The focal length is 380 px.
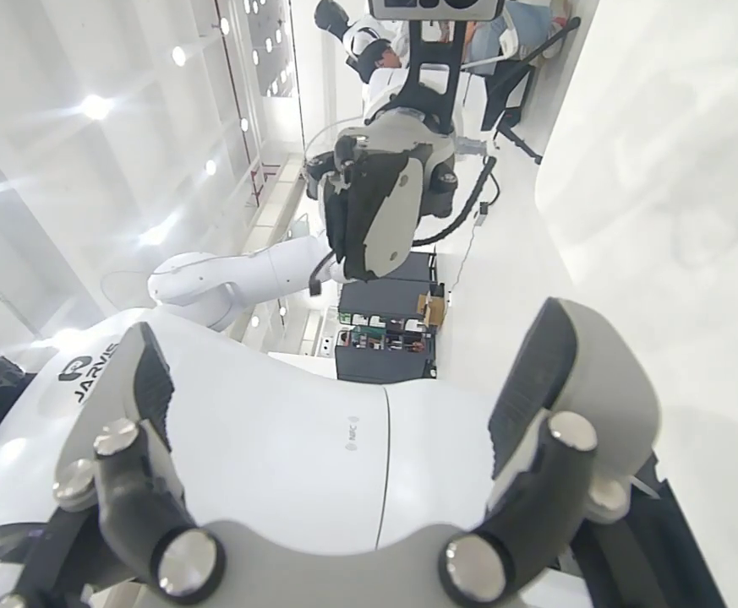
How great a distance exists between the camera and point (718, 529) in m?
0.281

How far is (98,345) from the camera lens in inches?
15.61

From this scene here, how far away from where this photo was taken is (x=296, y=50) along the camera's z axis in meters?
5.945

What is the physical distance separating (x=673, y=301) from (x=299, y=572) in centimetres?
38.1

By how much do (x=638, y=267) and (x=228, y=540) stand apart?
425 mm

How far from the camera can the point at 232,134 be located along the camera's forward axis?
245.30 inches

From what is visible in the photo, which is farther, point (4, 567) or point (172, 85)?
point (172, 85)

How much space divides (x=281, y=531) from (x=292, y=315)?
5.788 m

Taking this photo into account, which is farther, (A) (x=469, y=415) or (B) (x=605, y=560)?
(A) (x=469, y=415)

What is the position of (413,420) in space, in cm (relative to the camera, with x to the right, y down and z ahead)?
(4.7, 13.0, 42.9)

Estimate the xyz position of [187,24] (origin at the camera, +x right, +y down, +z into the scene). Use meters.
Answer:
(-2.559, -3.899, 4.961)

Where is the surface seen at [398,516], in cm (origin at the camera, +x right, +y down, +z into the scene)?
(2.6, 20.8, 37.6)

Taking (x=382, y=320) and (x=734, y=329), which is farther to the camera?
(x=382, y=320)

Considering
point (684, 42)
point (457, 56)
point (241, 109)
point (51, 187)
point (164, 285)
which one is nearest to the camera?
point (457, 56)

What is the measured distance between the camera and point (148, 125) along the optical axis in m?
4.598

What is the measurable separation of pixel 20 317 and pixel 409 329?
452.5 centimetres

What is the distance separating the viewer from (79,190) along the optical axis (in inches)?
154.07

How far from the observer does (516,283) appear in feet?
8.492

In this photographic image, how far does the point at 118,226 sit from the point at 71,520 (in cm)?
545.5

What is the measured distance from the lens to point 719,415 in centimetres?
28.7

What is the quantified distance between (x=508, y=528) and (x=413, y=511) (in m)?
0.354

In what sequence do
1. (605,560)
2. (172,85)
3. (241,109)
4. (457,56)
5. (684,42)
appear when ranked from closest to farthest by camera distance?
(605,560) < (457,56) < (684,42) < (172,85) < (241,109)

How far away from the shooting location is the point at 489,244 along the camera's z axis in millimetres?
3258
